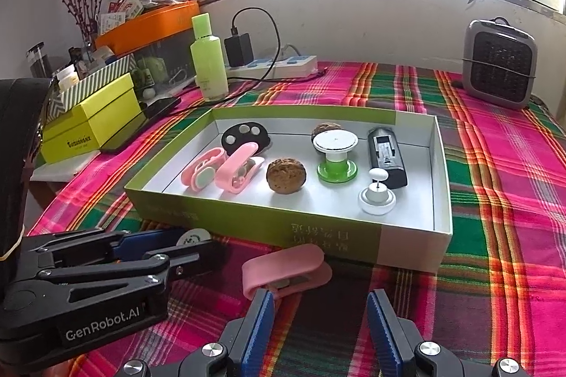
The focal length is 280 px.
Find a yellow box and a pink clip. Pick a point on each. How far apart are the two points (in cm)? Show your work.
Yellow box: at (95, 125), depth ≈ 34.0 cm
Pink clip: at (293, 270), depth ≈ 13.9 cm
Gap across the image ≈ 42.9 cm
Depth gap = 34.0 − 13.9 = 20.1 cm
Total distance = √(gap across the image² + depth gap²) = √(42.9² + 20.1²) = 47.4 cm
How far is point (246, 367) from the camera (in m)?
0.07
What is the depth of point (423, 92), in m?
0.35
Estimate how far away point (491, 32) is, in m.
0.25
